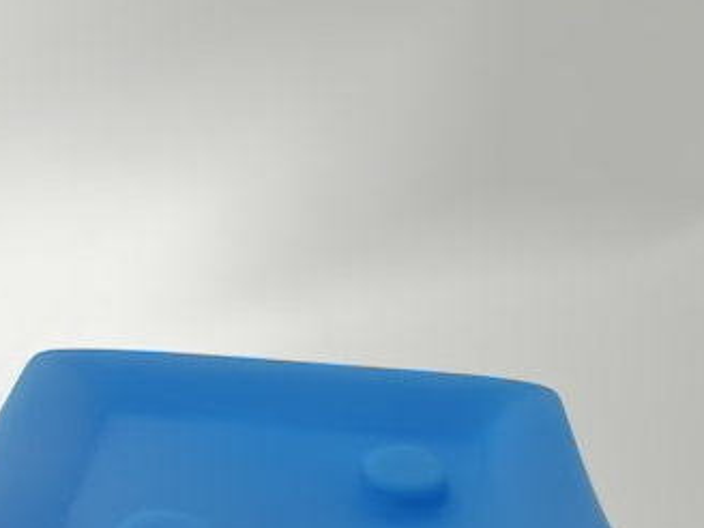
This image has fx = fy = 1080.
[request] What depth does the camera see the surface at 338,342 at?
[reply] Looks like 233 mm.
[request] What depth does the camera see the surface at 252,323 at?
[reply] Looks like 231 mm.
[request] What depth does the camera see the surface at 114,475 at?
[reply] Looks like 90 mm.
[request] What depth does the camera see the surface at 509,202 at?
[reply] Looks like 227 mm.
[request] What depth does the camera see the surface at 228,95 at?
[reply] Looks like 219 mm.
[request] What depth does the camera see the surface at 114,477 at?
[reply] Looks like 90 mm.
